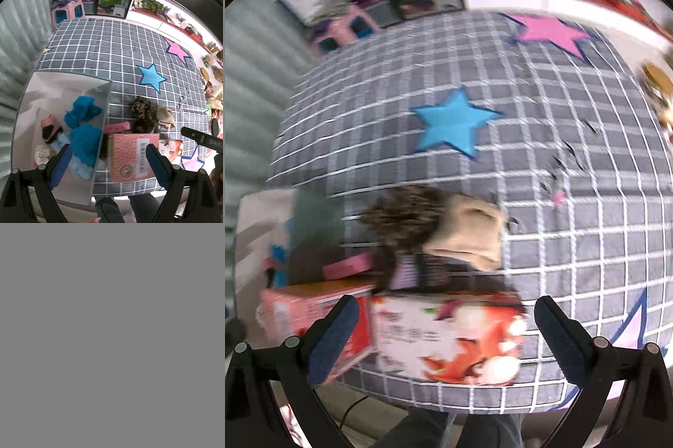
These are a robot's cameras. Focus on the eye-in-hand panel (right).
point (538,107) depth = 245 millimeters
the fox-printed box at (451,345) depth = 169 millimeters
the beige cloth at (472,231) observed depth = 189 millimeters
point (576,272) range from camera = 215 millimeters
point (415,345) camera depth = 176 millimeters
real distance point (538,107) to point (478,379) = 336 millimeters
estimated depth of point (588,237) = 215 millimeters
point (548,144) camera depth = 237 millimeters
